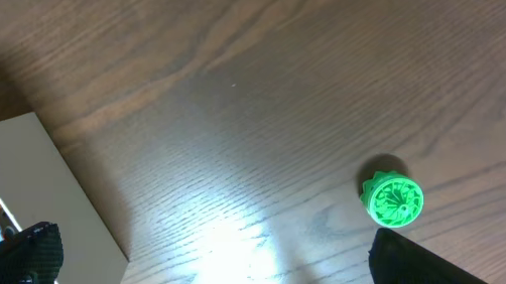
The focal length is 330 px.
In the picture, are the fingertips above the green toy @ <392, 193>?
no
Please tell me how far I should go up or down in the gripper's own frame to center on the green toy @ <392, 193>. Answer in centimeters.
10.9 cm down
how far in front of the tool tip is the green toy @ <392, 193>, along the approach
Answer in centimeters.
around 18.3 cm
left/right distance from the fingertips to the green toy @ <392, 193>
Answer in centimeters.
16.9 cm right
